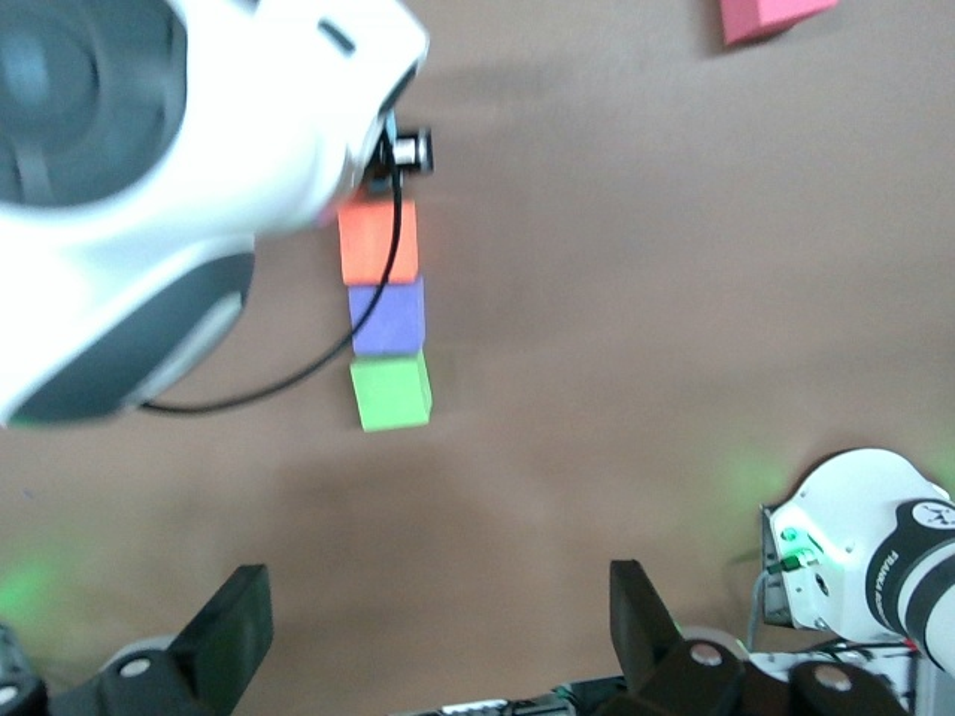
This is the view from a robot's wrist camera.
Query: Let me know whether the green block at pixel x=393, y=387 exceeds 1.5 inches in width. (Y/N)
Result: Y
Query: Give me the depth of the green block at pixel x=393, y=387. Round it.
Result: The estimated depth of the green block at pixel x=393, y=387 from the camera is 20 inches.
